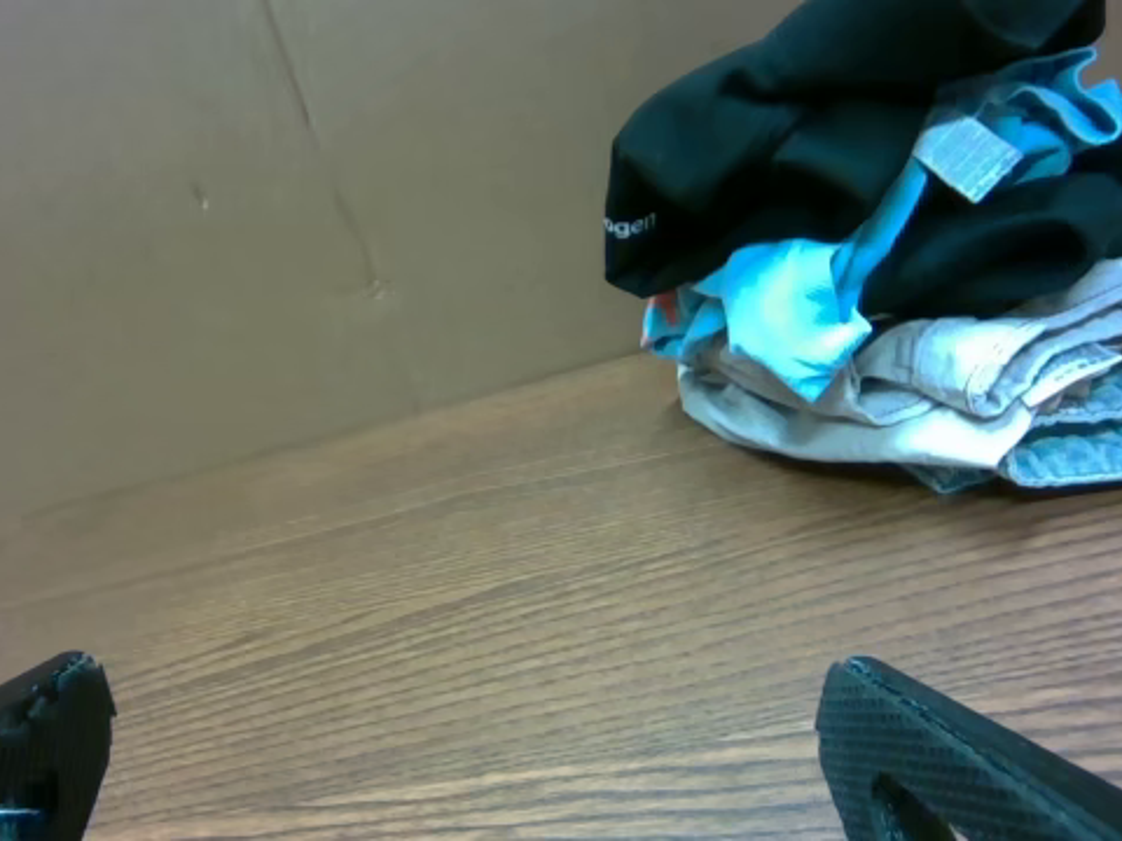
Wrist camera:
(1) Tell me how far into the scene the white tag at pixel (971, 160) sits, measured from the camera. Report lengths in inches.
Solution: 13.7 in
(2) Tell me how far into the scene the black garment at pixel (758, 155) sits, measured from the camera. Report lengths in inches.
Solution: 14.0 in
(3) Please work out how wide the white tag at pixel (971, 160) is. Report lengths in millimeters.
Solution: 40 mm
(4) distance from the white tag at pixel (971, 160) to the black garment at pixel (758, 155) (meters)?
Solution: 0.097 m
